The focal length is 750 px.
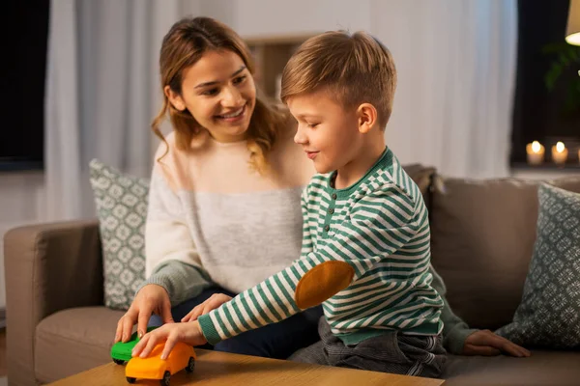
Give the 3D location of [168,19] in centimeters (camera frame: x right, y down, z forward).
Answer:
(-69, -99, 427)

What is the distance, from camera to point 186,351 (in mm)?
1230

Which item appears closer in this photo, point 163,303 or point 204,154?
point 163,303

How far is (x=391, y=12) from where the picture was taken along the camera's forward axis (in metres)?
3.79

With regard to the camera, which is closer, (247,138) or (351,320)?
(351,320)

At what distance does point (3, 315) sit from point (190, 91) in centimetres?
240

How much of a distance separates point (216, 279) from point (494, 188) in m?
0.84

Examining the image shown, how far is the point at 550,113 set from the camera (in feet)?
12.5

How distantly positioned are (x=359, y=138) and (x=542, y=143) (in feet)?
8.82

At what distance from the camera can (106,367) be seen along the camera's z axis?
1.28 meters

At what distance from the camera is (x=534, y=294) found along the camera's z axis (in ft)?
5.89

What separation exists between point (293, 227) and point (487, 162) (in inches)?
77.0

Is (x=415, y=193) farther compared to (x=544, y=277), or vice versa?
(x=544, y=277)

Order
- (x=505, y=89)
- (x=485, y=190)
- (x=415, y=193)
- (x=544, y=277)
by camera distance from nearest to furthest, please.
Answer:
(x=415, y=193) < (x=544, y=277) < (x=485, y=190) < (x=505, y=89)

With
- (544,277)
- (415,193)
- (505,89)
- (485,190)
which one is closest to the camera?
(415,193)

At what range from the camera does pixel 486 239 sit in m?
2.07

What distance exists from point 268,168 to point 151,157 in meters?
2.65

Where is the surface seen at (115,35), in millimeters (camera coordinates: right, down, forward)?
(-967, -876, 4156)

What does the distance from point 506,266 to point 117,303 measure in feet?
3.87

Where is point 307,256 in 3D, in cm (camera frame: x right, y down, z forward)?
(3, 11, 128)

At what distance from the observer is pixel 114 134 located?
4172 millimetres

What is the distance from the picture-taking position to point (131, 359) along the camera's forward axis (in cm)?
121

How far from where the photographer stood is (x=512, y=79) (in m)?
3.50
